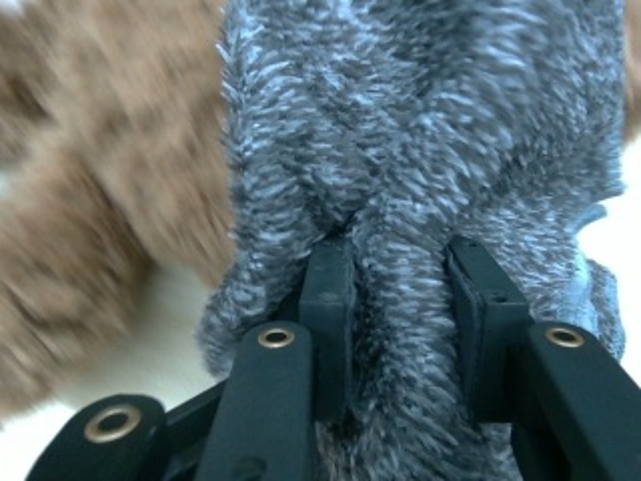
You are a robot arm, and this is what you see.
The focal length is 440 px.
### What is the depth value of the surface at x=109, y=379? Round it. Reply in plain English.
16 centimeters from the camera.

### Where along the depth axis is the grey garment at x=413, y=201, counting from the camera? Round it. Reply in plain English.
Looks like 9 centimeters.

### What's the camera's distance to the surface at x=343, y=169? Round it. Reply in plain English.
Looks like 9 centimeters.

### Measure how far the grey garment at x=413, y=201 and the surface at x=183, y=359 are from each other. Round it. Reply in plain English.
Just about 12 centimeters.

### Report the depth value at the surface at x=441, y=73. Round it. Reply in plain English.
Looks like 9 centimeters.

